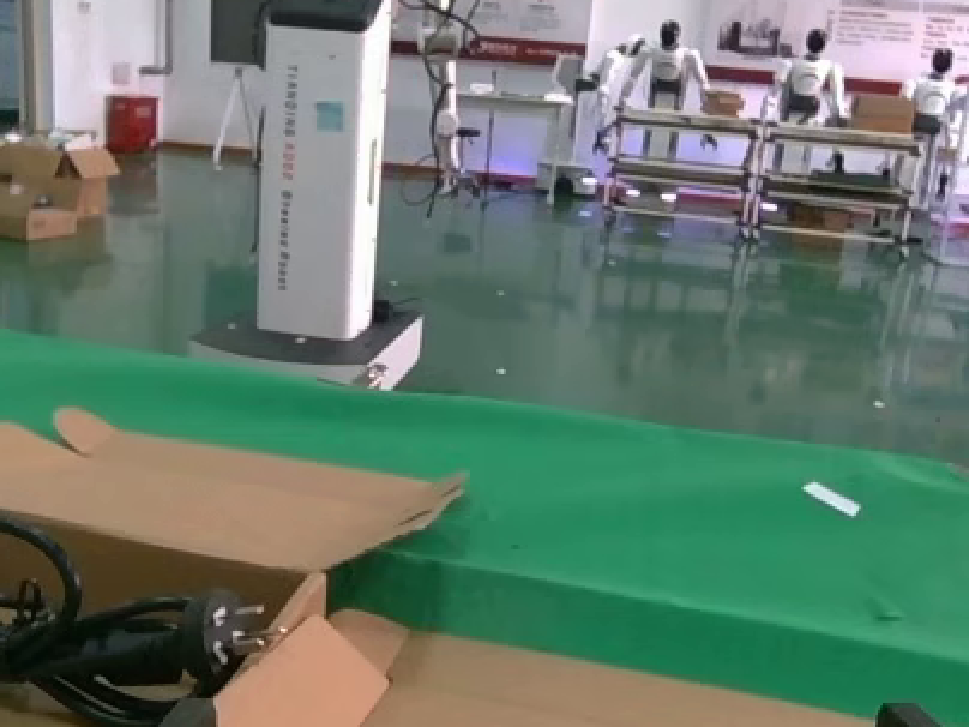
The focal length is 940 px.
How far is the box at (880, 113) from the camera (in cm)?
553.4
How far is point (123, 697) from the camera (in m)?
0.395
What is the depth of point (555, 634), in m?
0.492
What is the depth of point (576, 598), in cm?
50.4
